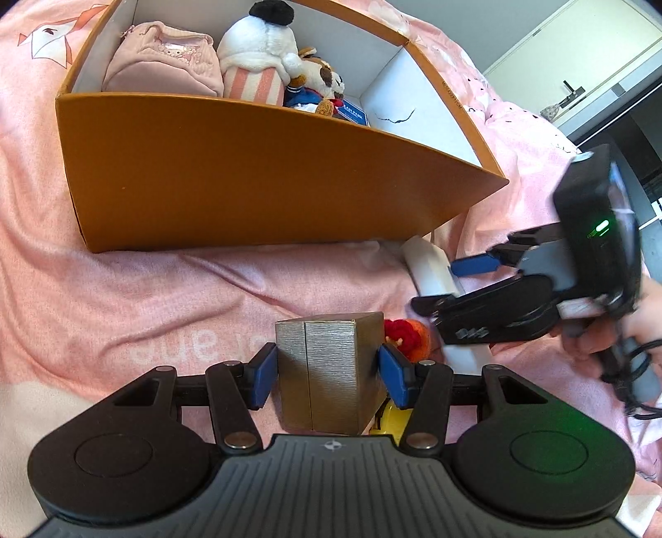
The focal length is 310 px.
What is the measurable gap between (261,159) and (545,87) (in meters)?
2.486

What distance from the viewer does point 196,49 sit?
169 millimetres

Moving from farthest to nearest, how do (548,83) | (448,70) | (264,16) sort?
(548,83) → (448,70) → (264,16)

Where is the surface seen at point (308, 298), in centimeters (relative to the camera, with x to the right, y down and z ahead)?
(-1.6, 1.5, 20.2)

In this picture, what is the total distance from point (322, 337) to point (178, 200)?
91 mm

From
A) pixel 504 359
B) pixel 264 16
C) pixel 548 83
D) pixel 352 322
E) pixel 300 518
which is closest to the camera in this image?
pixel 300 518

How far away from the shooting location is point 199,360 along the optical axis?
14.4cm

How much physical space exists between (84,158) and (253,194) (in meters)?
0.084

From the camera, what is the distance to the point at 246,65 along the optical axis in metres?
0.187

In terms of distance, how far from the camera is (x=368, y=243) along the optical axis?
26.8 centimetres

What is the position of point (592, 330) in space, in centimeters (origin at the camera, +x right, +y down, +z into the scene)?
(17.2, 3.6, 14.7)

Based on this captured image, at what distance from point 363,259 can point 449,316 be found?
3.35 inches

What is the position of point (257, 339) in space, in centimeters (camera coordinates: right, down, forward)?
(-4.2, 3.6, 16.9)

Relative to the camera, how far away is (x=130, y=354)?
0.124 m

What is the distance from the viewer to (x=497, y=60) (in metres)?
1.809

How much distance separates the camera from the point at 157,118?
0.268 feet

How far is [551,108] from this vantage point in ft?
4.987

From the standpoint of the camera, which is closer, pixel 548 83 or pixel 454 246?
pixel 454 246

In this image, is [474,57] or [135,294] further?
[474,57]

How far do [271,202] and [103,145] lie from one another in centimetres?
9.4

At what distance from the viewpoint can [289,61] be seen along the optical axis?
8.06 inches

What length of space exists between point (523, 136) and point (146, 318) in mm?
599

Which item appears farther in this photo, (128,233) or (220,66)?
(220,66)
